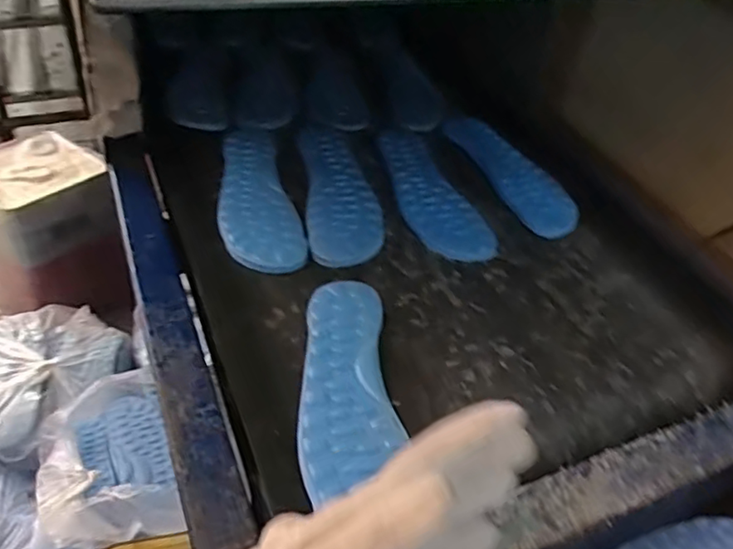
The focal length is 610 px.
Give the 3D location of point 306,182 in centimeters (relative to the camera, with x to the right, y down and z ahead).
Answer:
(-7.0, -10.8, 72.1)

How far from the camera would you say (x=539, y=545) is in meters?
0.422

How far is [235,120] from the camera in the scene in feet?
2.571

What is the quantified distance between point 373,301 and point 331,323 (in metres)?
0.049

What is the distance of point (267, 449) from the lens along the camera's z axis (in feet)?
1.581

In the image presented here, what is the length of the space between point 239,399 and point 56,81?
7.151 ft

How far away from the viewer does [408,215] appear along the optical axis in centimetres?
67.9

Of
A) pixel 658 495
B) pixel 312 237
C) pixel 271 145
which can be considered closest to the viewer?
pixel 658 495

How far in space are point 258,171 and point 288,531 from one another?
0.522 m

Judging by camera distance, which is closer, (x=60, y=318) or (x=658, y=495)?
(x=658, y=495)

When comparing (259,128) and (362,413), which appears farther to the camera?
(259,128)

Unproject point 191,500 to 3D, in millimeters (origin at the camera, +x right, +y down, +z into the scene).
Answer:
(-124, 160, 438)

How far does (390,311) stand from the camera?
0.574 m

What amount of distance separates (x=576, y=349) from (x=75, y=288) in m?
1.102

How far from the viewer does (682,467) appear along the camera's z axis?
48.0 cm

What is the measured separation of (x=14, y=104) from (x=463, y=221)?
1.530m

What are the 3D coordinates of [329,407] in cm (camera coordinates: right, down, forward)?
(-2.9, 10.5, 48.4)

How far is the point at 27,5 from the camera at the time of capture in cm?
200.8

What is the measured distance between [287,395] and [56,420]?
53.5cm

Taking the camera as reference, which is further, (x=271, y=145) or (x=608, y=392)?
(x=271, y=145)

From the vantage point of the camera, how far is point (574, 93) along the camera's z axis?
0.999 meters

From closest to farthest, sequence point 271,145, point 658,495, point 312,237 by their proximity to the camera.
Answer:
point 658,495, point 312,237, point 271,145

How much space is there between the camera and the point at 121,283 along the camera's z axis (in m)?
1.317
